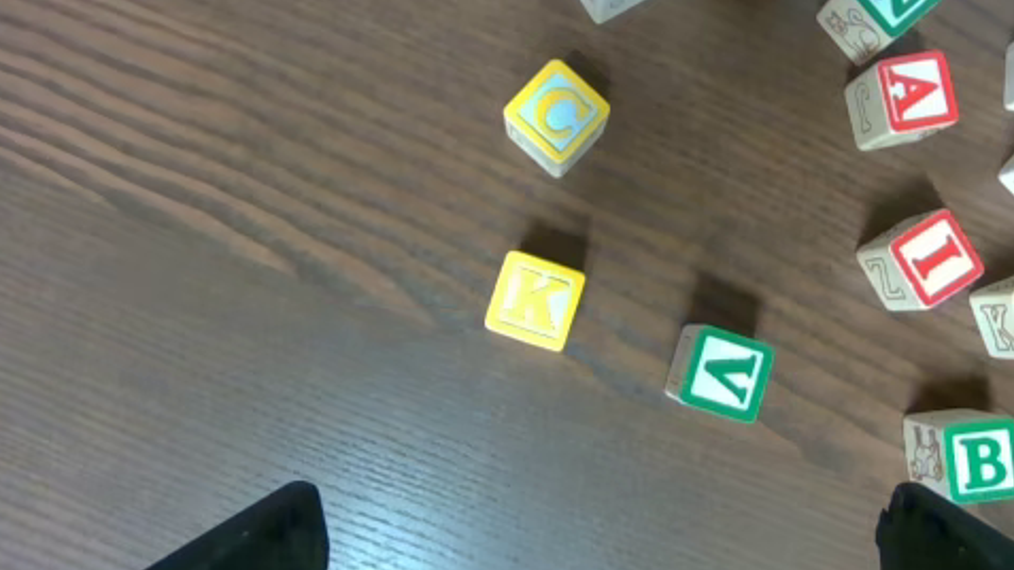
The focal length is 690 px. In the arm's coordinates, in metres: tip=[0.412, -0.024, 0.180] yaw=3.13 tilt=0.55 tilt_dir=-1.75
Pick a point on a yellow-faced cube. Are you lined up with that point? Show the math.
Yellow-faced cube: at (538, 288)
Spot straight below the gripper: (547, 403)
Gap right in the picture: about -0.005 m
Gap up in the picture: about 0.044 m
Picture right, in the arm's axes = (cos(yaw), sin(yaw)) = (cos(3.13), sin(3.13)) = (-1.000, 0.012)
Picture up, in the arm's axes = (-sin(yaw), cos(yaw)) = (-0.012, -1.000)
Move = gap right * picture right + gap up * picture up = -0.005 * (-1.000, 0.012) + 0.044 * (-0.012, -1.000) = (0.004, -0.044) m
New position = tip + move = (0.412, -0.024) + (0.004, -0.044) = (0.416, -0.068) m
Length of the move = sqrt(0.004^2 + (-0.044)^2) = 0.044 m
Lined up (within 0.02 m)? 0.044 >= 0.02, so no
